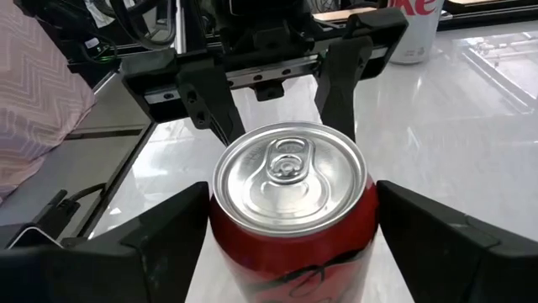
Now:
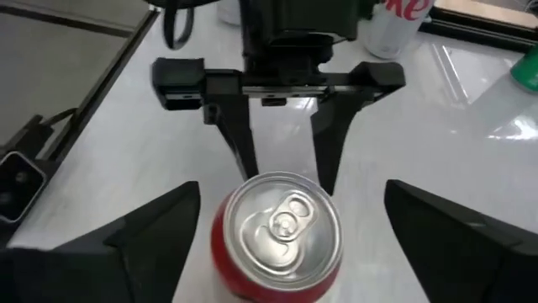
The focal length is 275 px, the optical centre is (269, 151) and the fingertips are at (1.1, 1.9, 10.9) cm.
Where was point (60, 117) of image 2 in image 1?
[87, 191]
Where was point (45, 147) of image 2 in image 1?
[73, 224]
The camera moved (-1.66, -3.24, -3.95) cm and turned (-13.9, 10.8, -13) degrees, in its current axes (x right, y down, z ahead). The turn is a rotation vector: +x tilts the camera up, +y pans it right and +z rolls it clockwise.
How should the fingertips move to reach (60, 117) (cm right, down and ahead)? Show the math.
Same point in image 1: (87, 191)
Lens distortion: small
Without the rotation = (87, 191) rotated by (13.9, -10.8, 13) degrees = (0, 69)
Disparity in x = 0 - 60 = -60 px
Pixels from centre = 0 - 269 = -269 px
Depth = (focal length · move right - pixels from centre · move ahead) / disparity = (275 · (-1.66) - (-269) · (-3.95)) / (-60) = (-456.5 - 1062.55) / (-60) = -1519.05 / (-60) = 25.3 cm
Right of the camera ≈ -19.5 cm
Down from the camera ≈ -3.2 cm
Offset = (right, down, depth) - fingertips = (-19.5, -3.2, 25.3) - (1.1, 1.9, 10.9) = (-20.6, -5.1, 14.4) cm
Is that point where the fingertips would close? no
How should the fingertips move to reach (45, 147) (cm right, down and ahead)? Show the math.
Same point in image 1: (73, 224)
Lens distortion: small
Without the rotation = (73, 224) rotated by (13.9, -10.8, 13) degrees = (-20, 103)
Disparity in x = -20 - 45 = -65 px
Pixels from centre = -20 - 269 = -289 px
Depth = (focal length · move right - pixels from centre · move ahead) / disparity = (275 · (-1.66) - (-289) · (-3.95)) / (-65) = (-456.5 - 1141.55) / (-65) = -1598.05 / (-65) = 24.6 cm
Right of the camera ≈ -20.2 cm
Down from the camera ≈ -0.3 cm
Offset = (right, down, depth) - fingertips = (-20.2, -0.3, 24.6) - (1.1, 1.9, 10.9) = (-21.3, -2.2, 13.7) cm
Is that point where the fingertips would close? no
